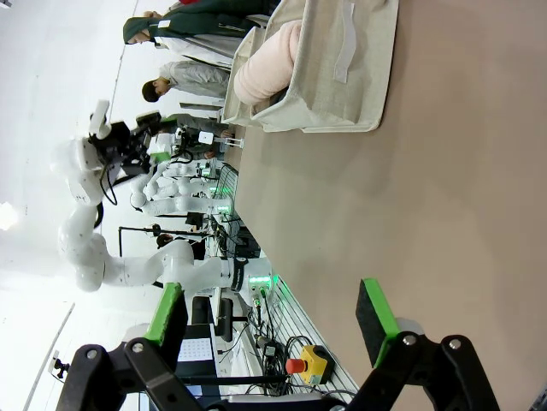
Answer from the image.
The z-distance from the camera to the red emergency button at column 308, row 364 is 68.3 centimeters.
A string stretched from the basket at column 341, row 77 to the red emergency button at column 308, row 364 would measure 62.7 centimeters.
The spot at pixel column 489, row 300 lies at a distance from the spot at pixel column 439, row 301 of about 5.8 centimeters.
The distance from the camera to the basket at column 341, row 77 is 36.2 centimeters.
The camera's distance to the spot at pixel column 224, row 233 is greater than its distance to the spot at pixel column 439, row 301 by 213.7 centimeters.
